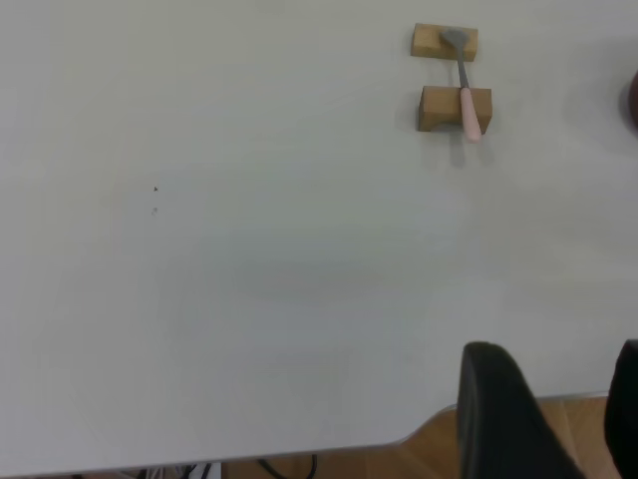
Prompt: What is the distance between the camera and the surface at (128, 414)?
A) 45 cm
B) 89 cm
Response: A

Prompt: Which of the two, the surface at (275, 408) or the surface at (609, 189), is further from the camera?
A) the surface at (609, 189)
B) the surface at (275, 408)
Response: A

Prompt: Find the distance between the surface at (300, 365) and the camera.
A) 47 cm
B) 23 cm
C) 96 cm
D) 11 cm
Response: A

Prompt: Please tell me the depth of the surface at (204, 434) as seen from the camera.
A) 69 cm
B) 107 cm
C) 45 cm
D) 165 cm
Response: C

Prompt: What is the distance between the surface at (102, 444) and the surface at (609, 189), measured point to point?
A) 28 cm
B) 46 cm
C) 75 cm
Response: B

